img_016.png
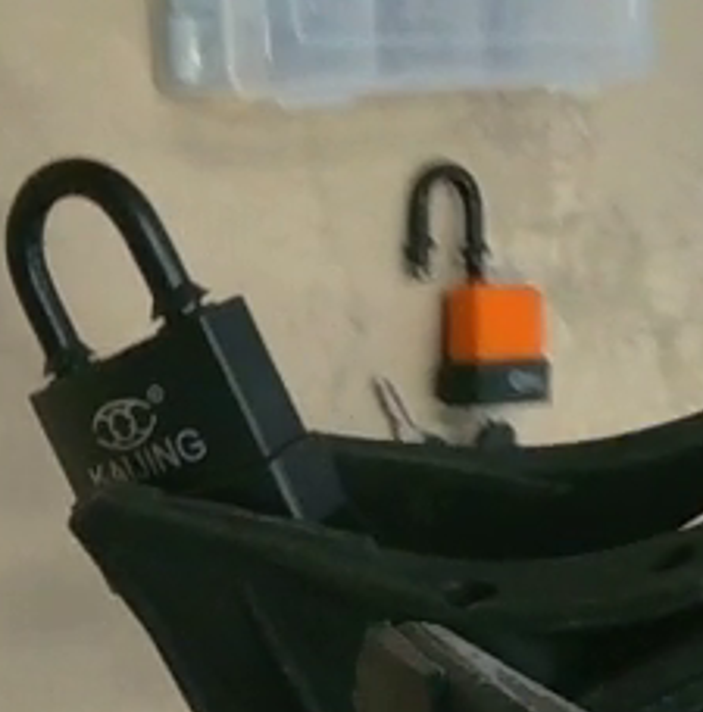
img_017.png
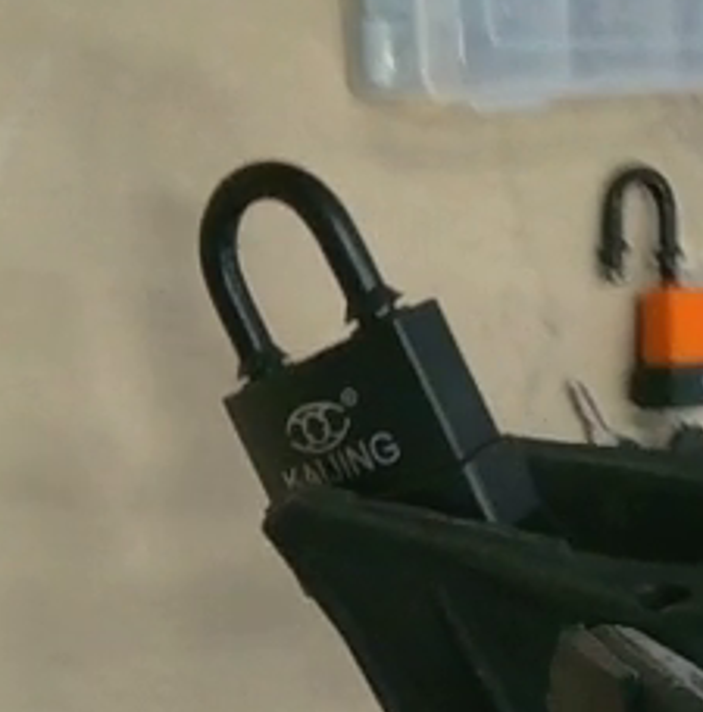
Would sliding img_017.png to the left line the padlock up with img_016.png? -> yes
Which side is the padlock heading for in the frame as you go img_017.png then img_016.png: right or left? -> left
